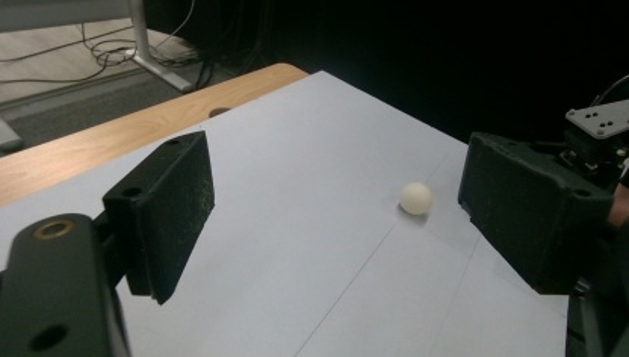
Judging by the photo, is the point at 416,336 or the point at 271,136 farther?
the point at 271,136

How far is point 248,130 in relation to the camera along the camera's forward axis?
0.48m

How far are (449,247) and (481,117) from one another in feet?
2.82

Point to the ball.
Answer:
(418, 200)

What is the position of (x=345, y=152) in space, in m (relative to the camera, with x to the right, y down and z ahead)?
(0.046, -0.039, 0.488)

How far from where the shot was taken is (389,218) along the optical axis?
0.40 m

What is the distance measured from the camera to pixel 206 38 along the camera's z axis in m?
1.86

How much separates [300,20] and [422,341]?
1.53 m

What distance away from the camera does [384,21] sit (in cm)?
124.5

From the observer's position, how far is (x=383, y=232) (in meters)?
0.38

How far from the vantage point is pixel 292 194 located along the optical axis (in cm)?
39.9

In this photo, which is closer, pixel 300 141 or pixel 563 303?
pixel 563 303

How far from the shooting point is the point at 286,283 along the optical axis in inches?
12.19

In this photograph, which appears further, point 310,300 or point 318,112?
point 318,112

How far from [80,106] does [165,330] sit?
1660 millimetres

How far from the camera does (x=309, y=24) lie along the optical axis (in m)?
1.52

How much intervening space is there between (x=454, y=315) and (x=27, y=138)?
1.65 m

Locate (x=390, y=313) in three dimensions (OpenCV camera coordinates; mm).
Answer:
(72, 128, 309)
